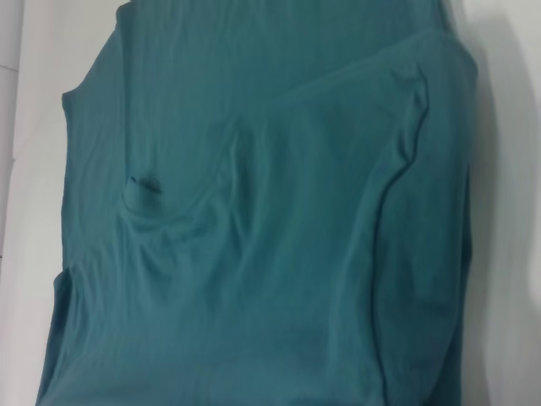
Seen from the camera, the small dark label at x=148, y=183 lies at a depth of 46.3 cm.
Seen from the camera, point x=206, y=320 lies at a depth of 36.0 cm.
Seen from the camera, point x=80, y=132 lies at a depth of 64.1 cm.
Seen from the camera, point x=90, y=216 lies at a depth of 56.7 cm.
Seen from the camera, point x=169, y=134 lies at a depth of 44.6 cm.
